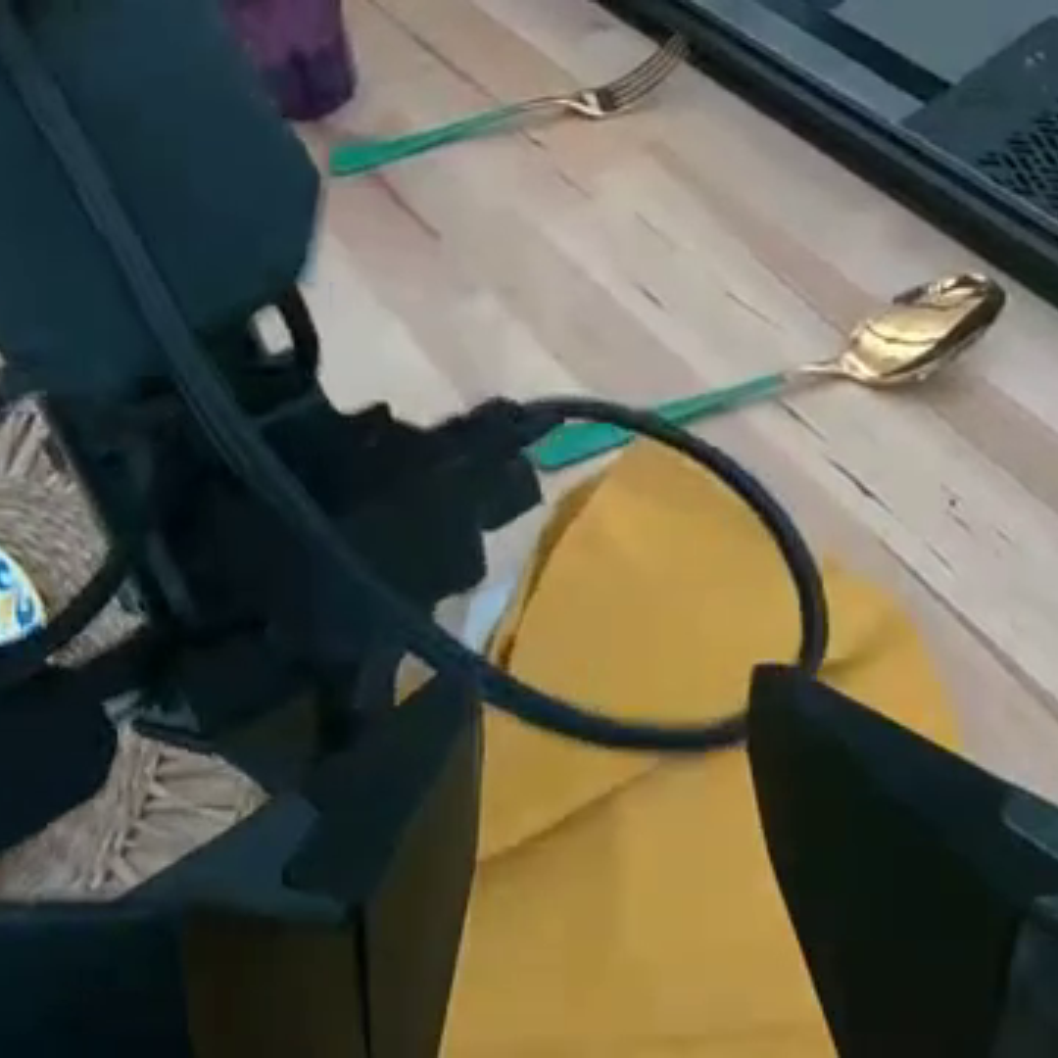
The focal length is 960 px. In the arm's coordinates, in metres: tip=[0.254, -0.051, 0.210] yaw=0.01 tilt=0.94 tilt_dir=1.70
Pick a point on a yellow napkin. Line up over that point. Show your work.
Yellow napkin: pixel (630, 959)
Going straight down, the gripper lands at: (669, 980)
Gap right in the image ~ -0.012 m
Gap up in the image ~ 0.006 m
Image right, in the arm's axes = (cos(yaw), sin(yaw)) = (cos(0.01), sin(0.01)) = (1.000, 0.010)
Image up, in the arm's axes = (-sin(yaw), cos(yaw)) = (-0.010, 1.000)
Move = gap right * image right + gap up * image up = -0.012 * (1.000, 0.010) + 0.006 * (-0.010, 1.000) = (-0.012, 0.006) m
Target = tip + move = (0.254, -0.051) + (-0.012, 0.006) = (0.242, -0.045) m
Length of the move = sqrt((-0.012)**2 + 0.006**2) = 0.013 m
Already lined up (within 0.02 m)? 0.013 < 0.02, so yes
